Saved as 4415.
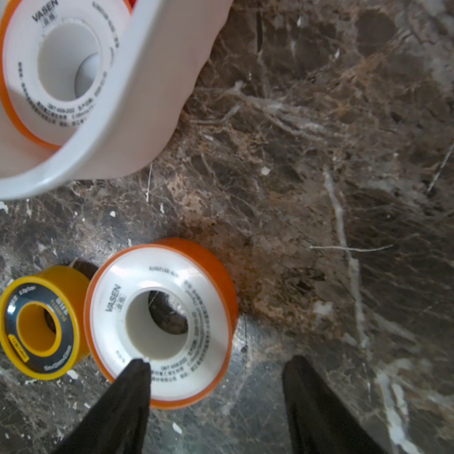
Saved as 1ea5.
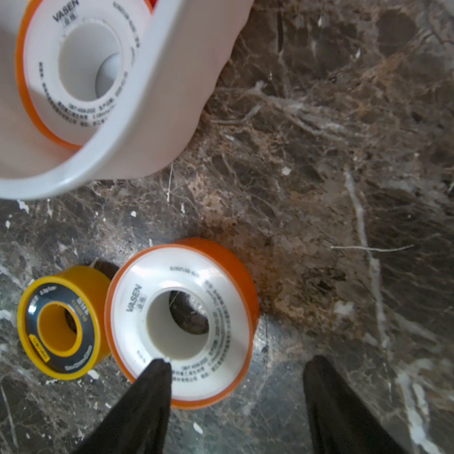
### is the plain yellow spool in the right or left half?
left

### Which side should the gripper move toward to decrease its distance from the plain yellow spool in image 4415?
left

